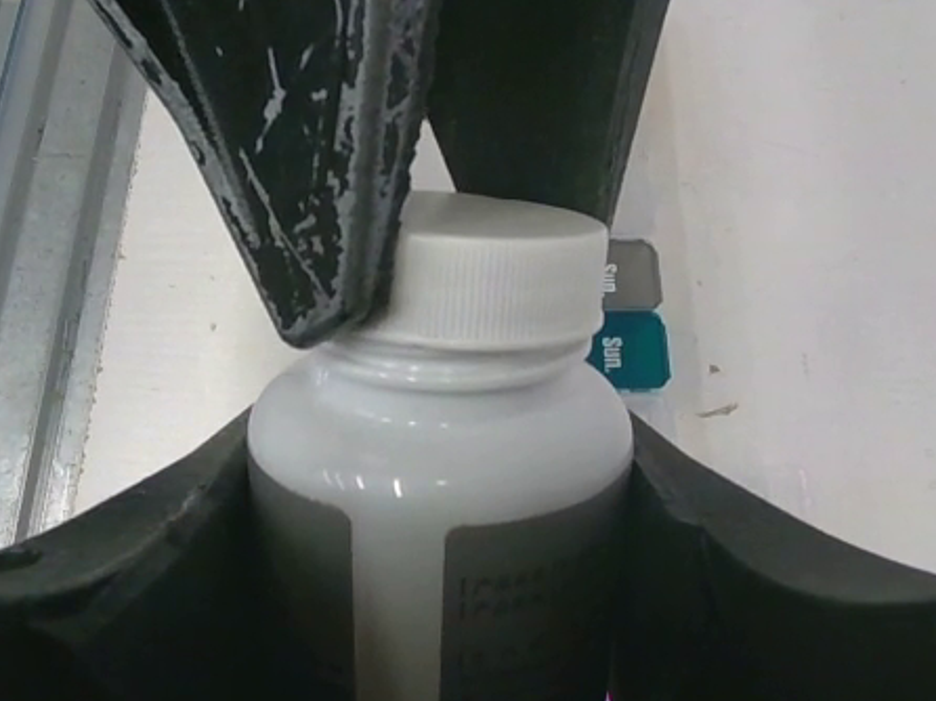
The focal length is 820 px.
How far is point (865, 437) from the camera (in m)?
0.30
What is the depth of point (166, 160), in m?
0.33
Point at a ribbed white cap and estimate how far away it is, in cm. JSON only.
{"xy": [494, 275], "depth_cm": 8.9}
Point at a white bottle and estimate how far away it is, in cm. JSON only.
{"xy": [441, 454], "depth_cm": 9.0}
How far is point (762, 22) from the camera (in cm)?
36.6
